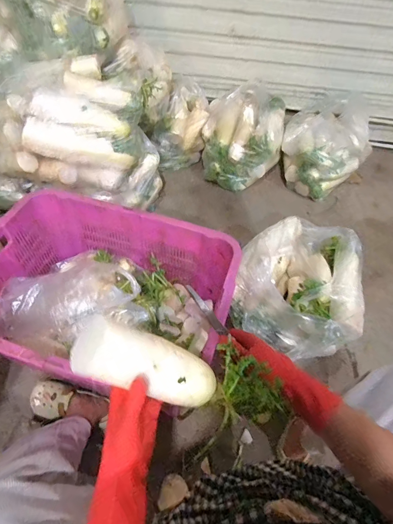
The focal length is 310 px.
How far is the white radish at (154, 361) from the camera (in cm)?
38.9
